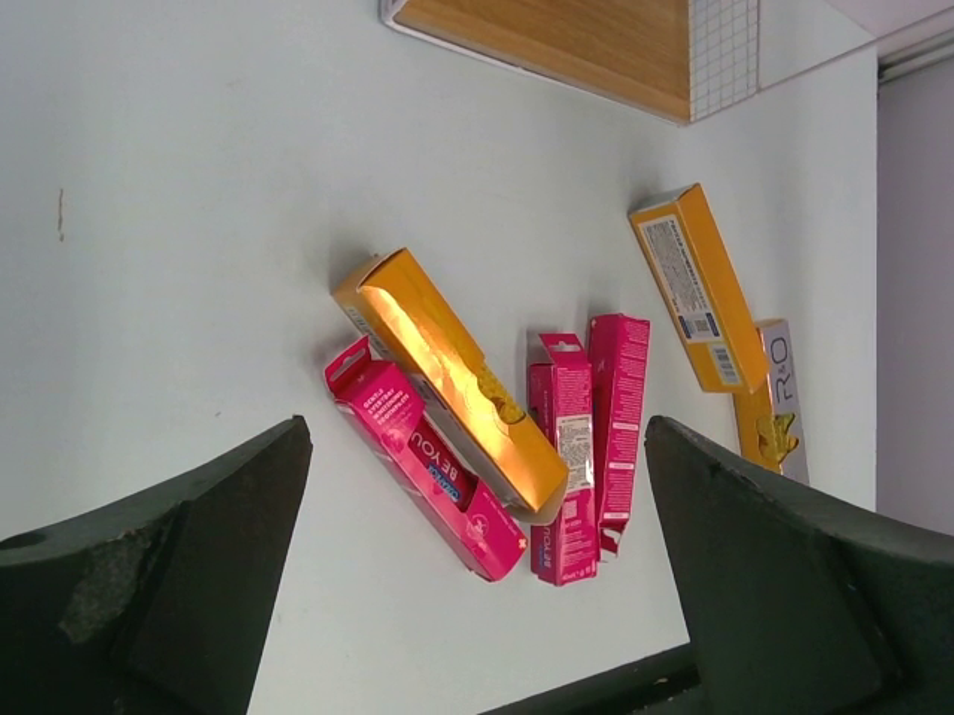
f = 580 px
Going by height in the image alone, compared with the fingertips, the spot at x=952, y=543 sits lower.
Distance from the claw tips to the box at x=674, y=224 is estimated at 37.7 cm.
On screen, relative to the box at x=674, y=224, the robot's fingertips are lower.
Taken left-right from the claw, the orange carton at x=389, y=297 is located 4.9 cm to the left.
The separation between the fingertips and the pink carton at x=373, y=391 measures 19.2 cm.
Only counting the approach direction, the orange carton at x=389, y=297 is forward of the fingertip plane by 15.1 cm.
